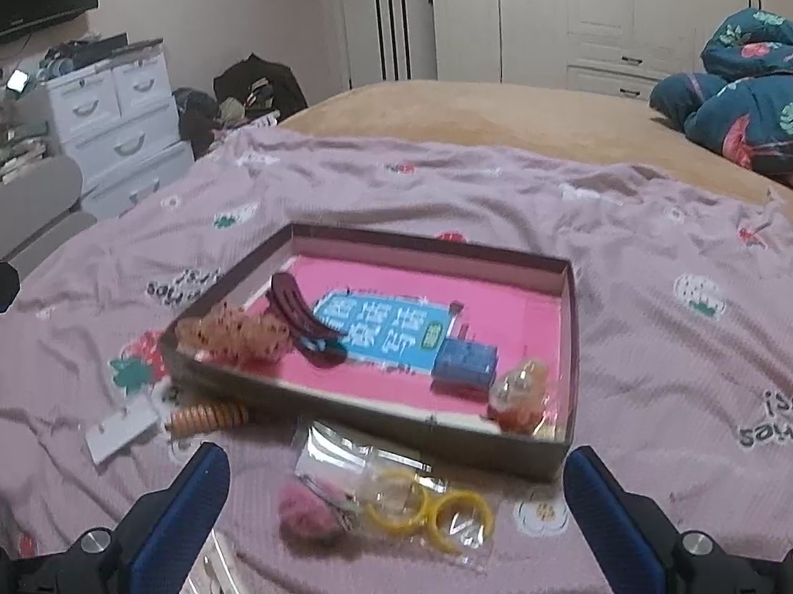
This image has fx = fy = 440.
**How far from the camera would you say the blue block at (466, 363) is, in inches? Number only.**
12.1

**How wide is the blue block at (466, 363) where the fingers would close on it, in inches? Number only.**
1.7

